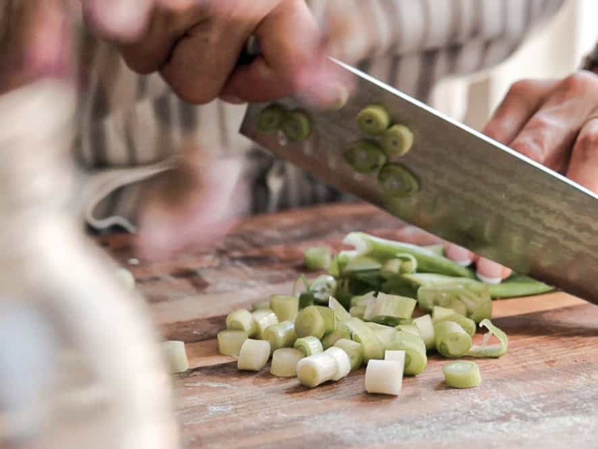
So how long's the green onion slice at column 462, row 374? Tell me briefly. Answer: Around 1.3 cm, longest side.
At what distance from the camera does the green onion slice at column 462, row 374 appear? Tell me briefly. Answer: About 42.3 cm.
